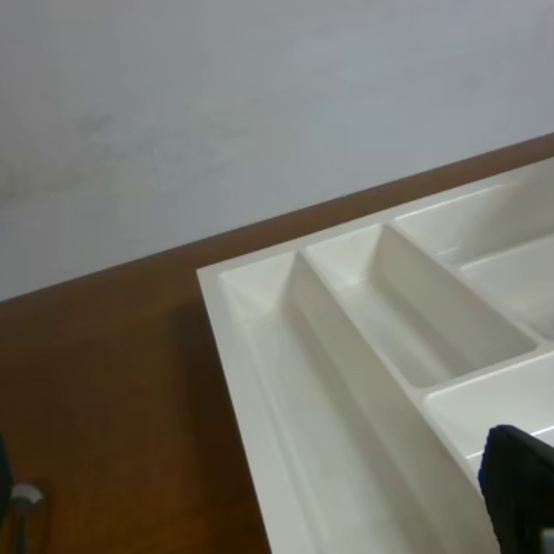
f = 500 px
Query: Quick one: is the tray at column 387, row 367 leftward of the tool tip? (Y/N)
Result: N.
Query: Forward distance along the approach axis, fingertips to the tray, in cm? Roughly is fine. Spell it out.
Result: Sixteen centimetres.
